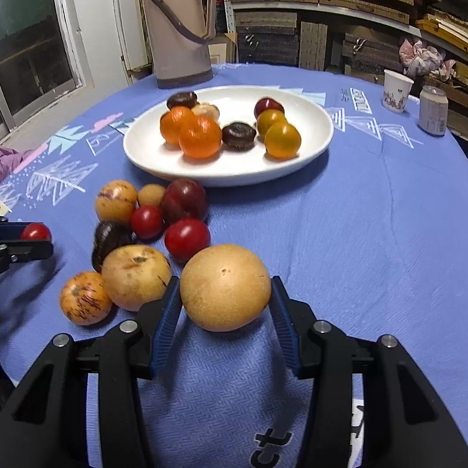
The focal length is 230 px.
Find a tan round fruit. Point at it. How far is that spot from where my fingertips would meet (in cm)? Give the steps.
Where the fingertips would meet: pixel (226, 289), depth ≈ 12.9 cm
Tan round fruit: pixel (224, 282), depth ≈ 9.9 cm
Forward = object depth - fingertip depth = 9.9 - 12.9 = -3.0 cm
Right of the fingertips ≈ -0.1 cm
Down from the fingertips ≈ -1.1 cm
Total distance = √(forward² + right² + down²) = √((-3.0)² + (-0.1)² + (-1.1)²) = 3.2 cm
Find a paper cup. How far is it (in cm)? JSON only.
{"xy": [397, 86], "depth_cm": 31.9}
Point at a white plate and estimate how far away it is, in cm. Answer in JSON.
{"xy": [144, 145], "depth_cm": 27.6}
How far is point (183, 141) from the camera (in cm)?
22.8
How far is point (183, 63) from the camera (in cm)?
47.6
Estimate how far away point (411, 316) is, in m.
0.118
